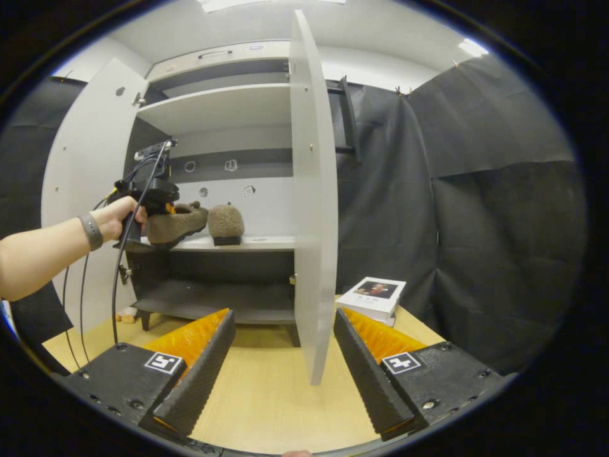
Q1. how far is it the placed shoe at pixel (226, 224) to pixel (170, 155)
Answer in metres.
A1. 0.576 m.

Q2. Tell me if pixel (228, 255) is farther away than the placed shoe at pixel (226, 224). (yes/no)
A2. Yes.

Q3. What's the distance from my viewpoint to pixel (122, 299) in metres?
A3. 0.332 m.

